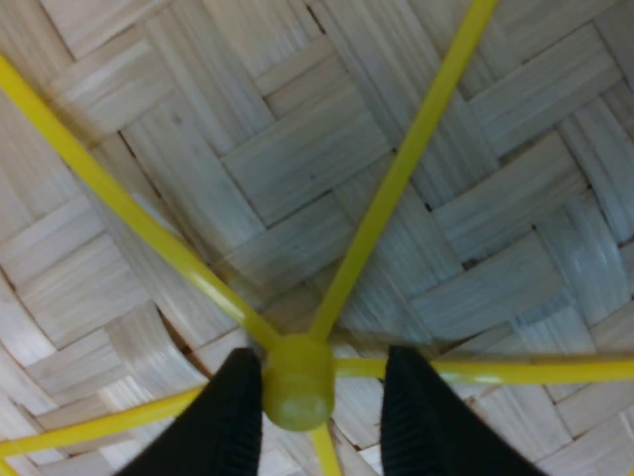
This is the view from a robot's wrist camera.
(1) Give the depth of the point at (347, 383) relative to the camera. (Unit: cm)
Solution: 13.3 centimeters
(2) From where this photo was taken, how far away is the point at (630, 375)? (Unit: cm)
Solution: 13.8 centimeters
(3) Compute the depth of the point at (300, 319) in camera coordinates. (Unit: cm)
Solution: 12.5 centimeters
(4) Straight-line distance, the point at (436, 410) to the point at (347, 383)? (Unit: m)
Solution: 0.045 meters
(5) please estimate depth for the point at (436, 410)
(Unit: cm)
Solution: 9.0 centimeters
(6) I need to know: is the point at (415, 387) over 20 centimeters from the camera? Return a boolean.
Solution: false
